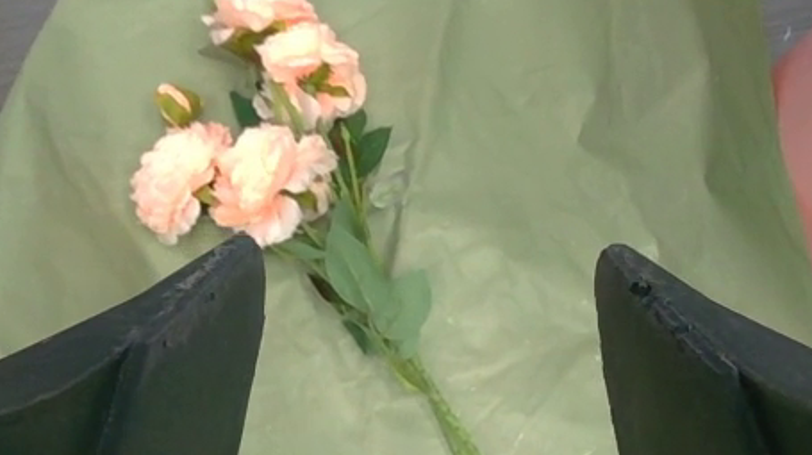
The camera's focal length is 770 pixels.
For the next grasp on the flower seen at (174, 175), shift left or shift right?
left
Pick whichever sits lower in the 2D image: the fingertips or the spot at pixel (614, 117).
the fingertips
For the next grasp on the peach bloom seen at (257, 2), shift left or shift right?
left
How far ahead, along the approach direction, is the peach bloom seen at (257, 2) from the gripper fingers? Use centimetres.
~29.8 centimetres
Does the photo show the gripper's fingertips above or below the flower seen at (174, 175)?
below
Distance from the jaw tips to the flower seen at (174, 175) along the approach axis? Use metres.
~0.198 metres
